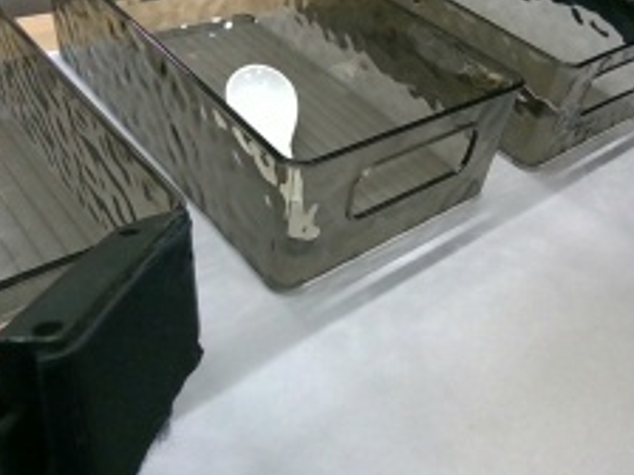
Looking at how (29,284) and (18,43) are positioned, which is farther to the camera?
(18,43)

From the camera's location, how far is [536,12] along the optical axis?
1.603 feet

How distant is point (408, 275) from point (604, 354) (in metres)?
0.099

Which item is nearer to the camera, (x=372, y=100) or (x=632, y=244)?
(x=632, y=244)

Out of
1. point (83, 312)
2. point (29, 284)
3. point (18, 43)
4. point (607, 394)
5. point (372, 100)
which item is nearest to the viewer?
point (83, 312)

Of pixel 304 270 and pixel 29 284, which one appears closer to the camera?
pixel 29 284

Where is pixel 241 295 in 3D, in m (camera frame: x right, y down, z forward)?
(-0.033, 0.026, 0.286)

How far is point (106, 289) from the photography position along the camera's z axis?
0.075m

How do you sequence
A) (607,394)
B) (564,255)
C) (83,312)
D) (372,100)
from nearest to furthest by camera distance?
(83,312) → (607,394) → (564,255) → (372,100)

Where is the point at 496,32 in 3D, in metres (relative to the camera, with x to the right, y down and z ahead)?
(0.109, -0.125, 0.358)

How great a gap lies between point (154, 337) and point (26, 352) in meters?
0.021

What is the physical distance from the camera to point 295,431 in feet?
0.788

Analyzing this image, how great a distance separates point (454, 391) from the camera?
25.9cm

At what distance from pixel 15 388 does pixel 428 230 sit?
28.1cm

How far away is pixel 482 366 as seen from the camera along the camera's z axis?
270 millimetres

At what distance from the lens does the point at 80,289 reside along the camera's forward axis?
75 millimetres

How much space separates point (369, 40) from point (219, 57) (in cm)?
11.2

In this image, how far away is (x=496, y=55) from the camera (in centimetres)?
36.2

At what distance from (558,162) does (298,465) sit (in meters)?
0.268

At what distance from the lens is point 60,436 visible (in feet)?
0.218

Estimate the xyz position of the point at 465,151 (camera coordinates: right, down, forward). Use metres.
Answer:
(0.086, -0.050, 0.348)

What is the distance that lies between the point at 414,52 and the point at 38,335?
1.089ft

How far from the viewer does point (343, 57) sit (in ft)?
1.371
